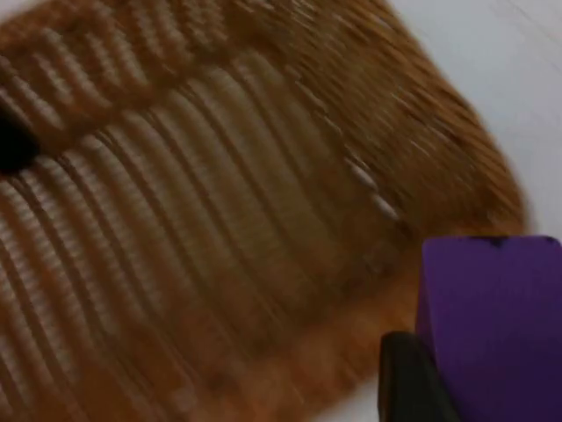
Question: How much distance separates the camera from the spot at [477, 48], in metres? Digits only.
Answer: 0.444

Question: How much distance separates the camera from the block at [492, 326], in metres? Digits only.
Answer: 0.105

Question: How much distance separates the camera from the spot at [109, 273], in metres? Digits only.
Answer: 0.378

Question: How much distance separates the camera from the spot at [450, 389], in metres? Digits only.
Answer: 0.097

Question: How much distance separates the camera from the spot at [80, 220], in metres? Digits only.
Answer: 0.390

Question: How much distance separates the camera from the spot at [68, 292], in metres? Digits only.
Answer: 0.374

